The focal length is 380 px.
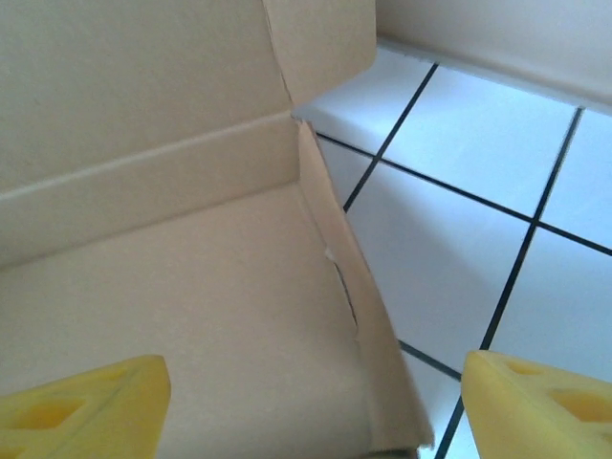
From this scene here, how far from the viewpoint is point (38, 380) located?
204 mm

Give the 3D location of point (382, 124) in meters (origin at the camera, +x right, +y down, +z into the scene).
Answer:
(0.052, -0.074, 0.258)

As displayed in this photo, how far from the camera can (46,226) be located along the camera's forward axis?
0.736 ft

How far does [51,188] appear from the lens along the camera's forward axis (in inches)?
8.02

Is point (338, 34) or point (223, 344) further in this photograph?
point (223, 344)

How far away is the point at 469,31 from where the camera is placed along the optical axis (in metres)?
0.275

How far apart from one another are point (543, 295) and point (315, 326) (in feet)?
0.397

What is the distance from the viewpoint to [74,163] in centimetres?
19.5

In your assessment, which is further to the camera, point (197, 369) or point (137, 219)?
point (137, 219)

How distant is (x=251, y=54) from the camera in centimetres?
17.4

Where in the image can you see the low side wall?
[373, 325]

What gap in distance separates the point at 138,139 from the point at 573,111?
270 mm

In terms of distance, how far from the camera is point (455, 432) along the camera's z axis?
0.567 ft

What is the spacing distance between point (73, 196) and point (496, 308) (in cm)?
23.9

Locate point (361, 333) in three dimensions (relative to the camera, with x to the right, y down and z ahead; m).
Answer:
(0.029, 0.051, 0.194)

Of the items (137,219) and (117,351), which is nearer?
(117,351)

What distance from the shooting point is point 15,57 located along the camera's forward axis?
0.153m

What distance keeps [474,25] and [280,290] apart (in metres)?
0.236
